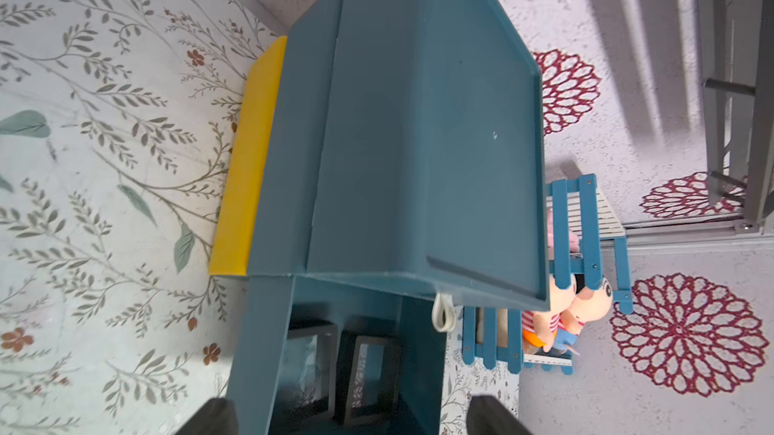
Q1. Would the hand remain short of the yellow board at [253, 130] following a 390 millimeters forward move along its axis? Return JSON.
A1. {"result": false}

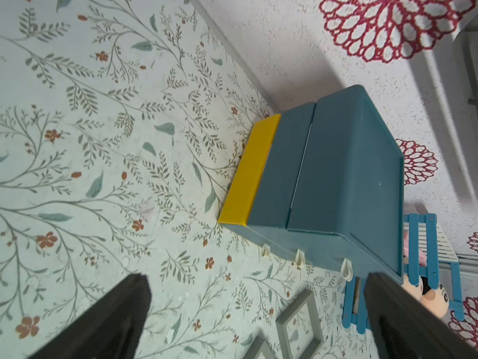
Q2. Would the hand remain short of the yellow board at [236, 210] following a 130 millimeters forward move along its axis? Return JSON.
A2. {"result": true}

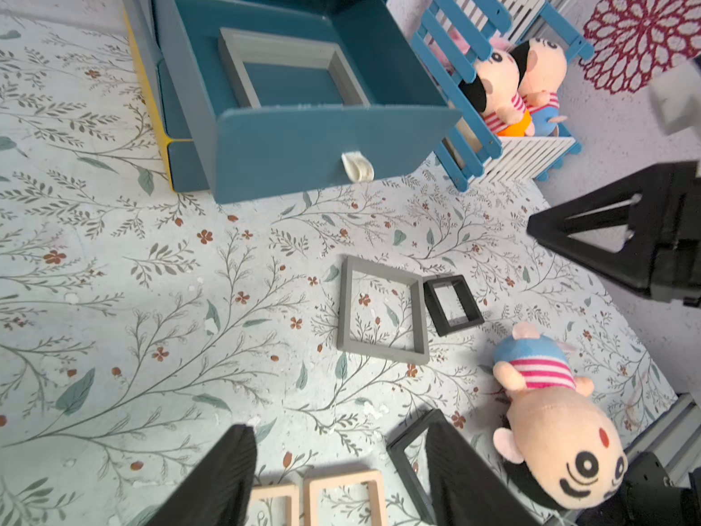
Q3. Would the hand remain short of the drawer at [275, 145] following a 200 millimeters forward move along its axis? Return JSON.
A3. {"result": false}

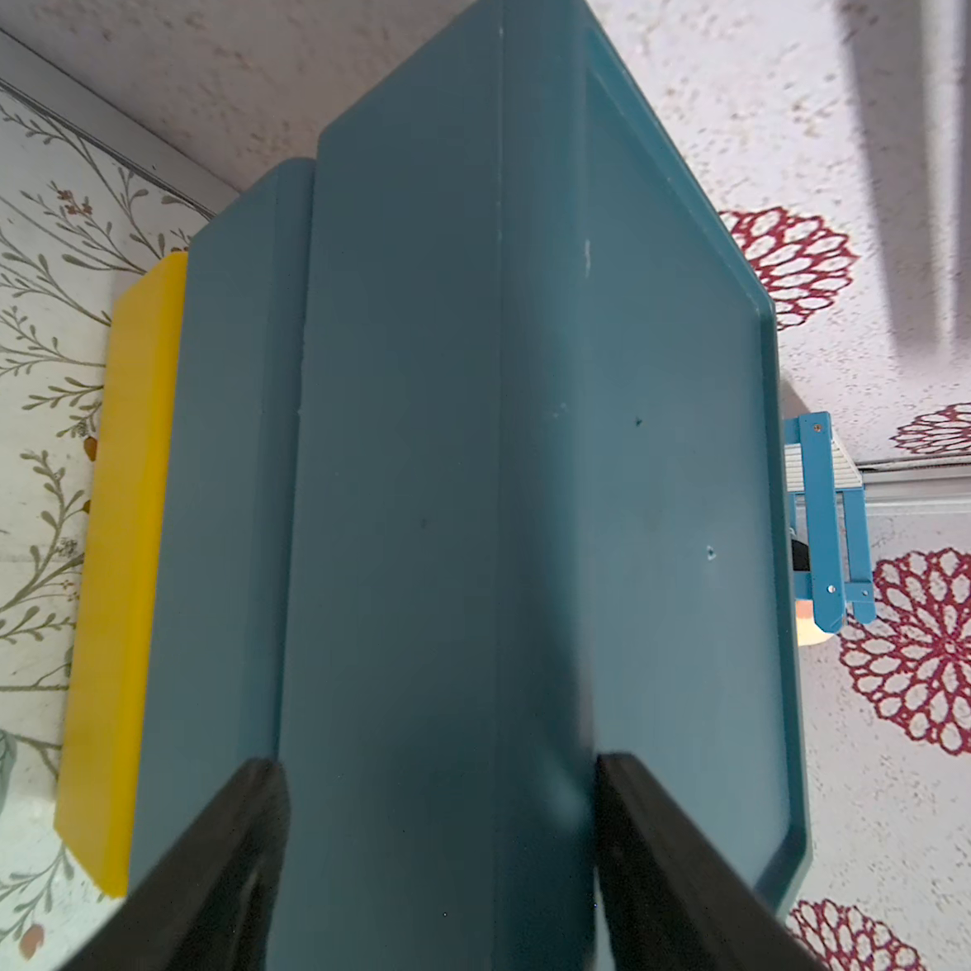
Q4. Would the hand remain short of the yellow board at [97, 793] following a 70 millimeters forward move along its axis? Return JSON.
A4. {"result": false}

